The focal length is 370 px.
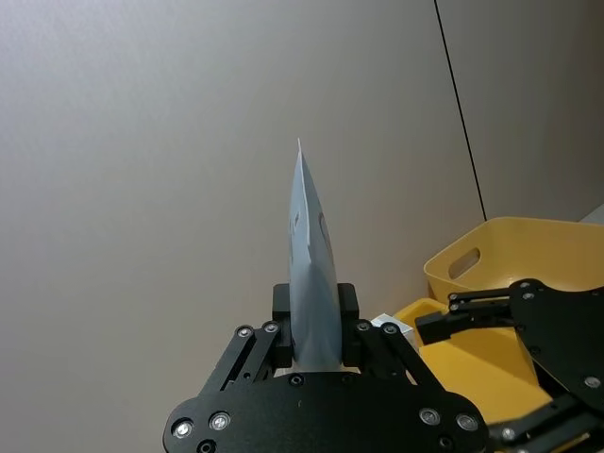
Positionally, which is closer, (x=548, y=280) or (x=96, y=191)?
(x=96, y=191)

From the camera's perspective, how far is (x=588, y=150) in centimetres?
74.2

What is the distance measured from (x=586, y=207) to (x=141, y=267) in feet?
2.812

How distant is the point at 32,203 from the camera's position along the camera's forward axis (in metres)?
0.362

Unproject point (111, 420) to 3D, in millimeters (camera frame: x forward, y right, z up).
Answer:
(425, -218, -222)

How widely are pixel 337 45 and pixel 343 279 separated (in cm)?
31.4

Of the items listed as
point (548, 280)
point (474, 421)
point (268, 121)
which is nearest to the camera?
point (474, 421)

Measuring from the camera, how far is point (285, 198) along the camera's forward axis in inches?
18.74

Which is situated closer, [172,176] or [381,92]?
[172,176]

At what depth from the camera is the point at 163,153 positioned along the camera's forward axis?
0.406 meters

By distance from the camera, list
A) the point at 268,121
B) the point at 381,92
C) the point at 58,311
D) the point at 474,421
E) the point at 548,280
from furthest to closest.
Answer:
the point at 548,280 > the point at 381,92 > the point at 268,121 > the point at 58,311 > the point at 474,421

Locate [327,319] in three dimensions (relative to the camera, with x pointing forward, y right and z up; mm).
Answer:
(153, 11, -38)

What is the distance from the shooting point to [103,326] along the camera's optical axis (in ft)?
1.331

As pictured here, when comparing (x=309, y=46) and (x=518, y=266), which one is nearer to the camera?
(x=309, y=46)

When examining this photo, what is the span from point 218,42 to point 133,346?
1.173 ft

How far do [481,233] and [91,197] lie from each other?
586 millimetres

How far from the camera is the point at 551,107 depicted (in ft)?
2.209

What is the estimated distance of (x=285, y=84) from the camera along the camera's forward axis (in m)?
0.453

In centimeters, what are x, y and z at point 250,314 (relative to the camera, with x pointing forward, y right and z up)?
(48.0, -6.5, -11.2)

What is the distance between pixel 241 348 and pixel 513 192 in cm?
66.5

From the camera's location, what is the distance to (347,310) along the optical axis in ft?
0.535

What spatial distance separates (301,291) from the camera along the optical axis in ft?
0.502

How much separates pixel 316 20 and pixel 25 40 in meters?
0.310
